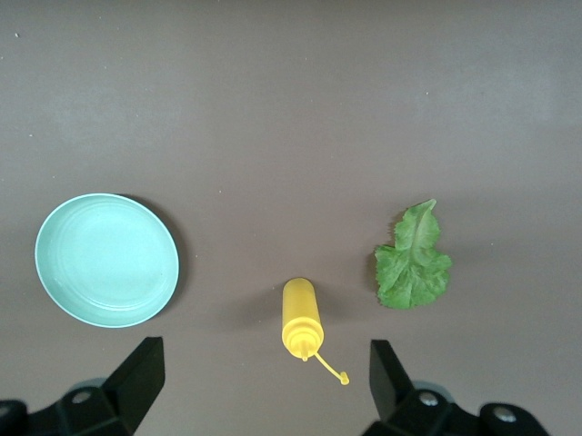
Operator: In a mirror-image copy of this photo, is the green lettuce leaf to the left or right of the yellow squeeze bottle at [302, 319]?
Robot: Left
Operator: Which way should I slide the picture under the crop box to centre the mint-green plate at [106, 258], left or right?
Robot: Right
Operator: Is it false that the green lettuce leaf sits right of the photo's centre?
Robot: No
